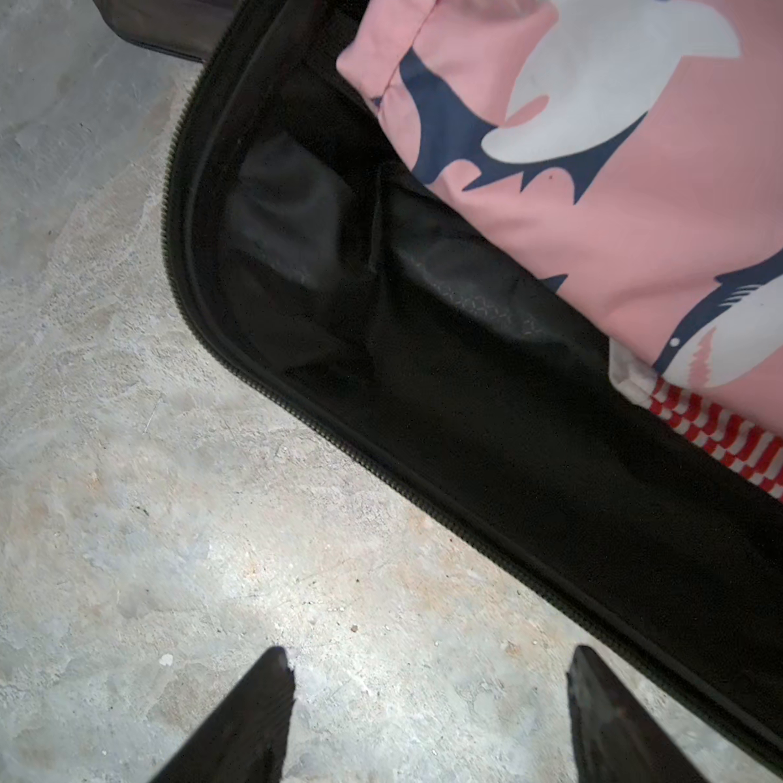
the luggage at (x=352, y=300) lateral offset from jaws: Left: 0.028 m
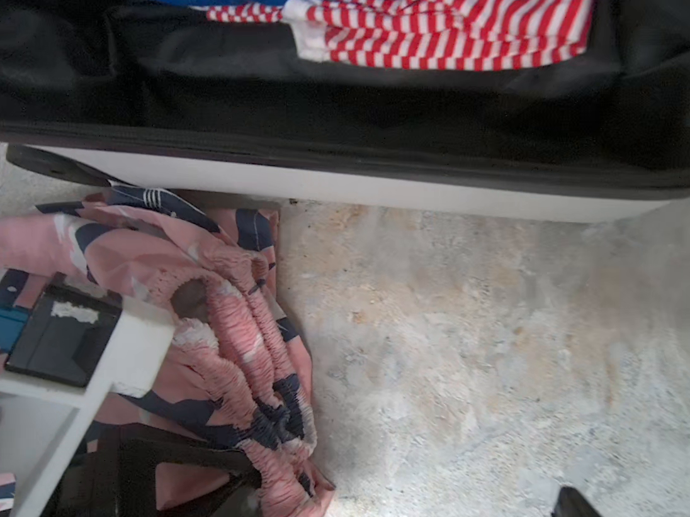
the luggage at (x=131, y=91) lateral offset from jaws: Left: 0.160 m
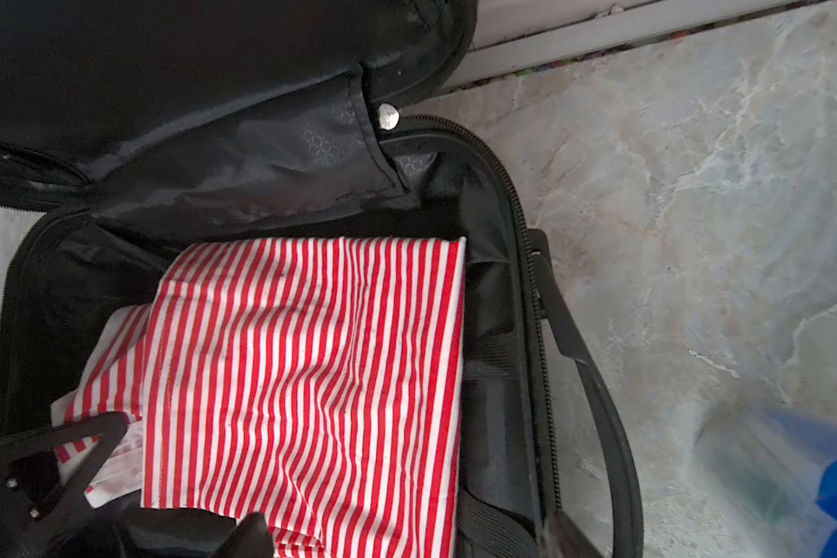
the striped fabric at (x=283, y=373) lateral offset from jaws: Left: 0.075 m
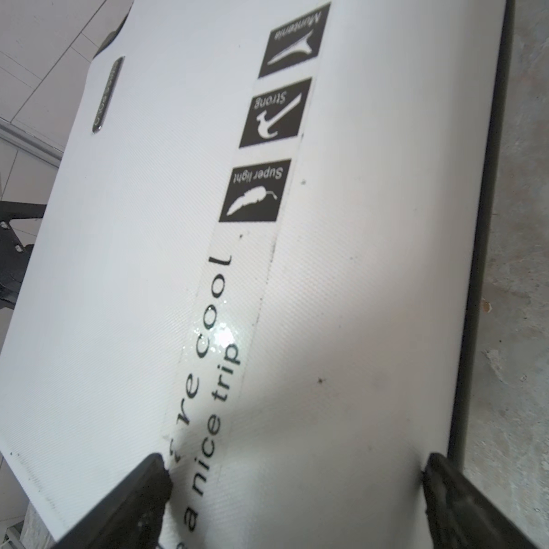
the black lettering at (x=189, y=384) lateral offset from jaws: Left: 0.030 m
